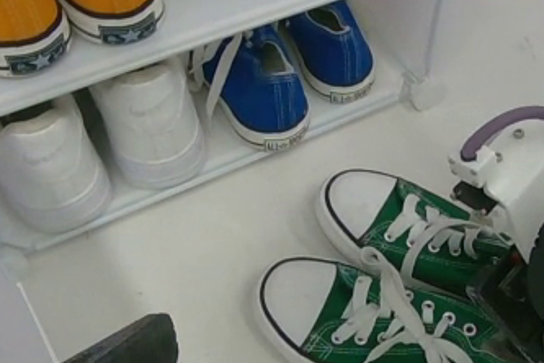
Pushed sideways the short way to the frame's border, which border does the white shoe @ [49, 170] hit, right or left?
left
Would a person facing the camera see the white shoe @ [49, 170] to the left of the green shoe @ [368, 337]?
no
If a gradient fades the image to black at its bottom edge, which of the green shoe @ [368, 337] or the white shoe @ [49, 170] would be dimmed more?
the green shoe
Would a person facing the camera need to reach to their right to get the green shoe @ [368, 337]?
no
